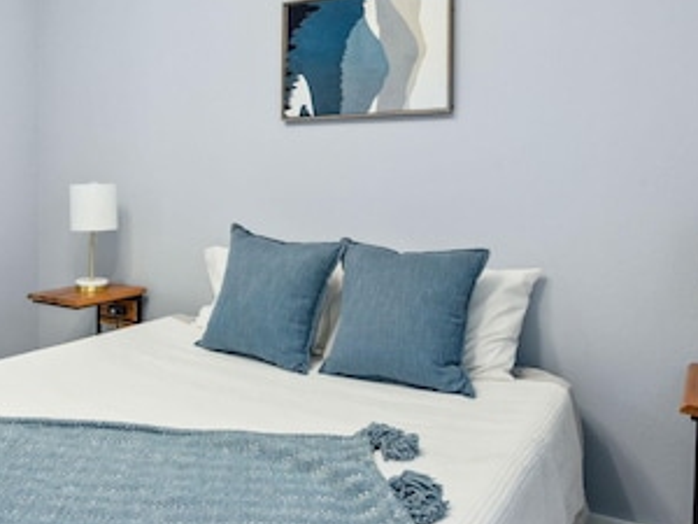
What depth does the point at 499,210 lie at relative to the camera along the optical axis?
2564mm

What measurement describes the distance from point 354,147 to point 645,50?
103cm

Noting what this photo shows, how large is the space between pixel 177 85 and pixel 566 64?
1.60 m

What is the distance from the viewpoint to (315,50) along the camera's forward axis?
273cm

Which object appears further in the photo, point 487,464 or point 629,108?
point 629,108

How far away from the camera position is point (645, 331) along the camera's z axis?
244 cm

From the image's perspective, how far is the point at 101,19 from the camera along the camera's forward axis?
10.3 ft

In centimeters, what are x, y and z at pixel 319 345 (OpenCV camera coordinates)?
(-11, 29, 254)

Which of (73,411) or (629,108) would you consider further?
(629,108)

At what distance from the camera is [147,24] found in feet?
9.96

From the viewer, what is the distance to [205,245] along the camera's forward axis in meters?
3.05

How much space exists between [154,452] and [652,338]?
1.64 meters

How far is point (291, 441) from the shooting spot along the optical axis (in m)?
1.66

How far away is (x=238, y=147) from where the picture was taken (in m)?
2.94

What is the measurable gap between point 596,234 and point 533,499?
1.04 meters

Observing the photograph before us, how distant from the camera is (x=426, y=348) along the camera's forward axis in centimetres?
219

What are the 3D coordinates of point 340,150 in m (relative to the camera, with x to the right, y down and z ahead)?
(-0.04, -0.44, 2.76)

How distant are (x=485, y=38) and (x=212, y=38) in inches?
45.4

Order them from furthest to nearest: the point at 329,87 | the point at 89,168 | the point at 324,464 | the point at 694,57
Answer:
the point at 89,168, the point at 329,87, the point at 694,57, the point at 324,464

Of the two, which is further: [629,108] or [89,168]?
[89,168]

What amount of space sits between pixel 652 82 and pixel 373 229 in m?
1.05

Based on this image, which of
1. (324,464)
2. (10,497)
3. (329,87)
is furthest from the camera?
(329,87)

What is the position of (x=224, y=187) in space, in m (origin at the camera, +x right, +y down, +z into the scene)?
(-0.54, -0.32, 2.98)
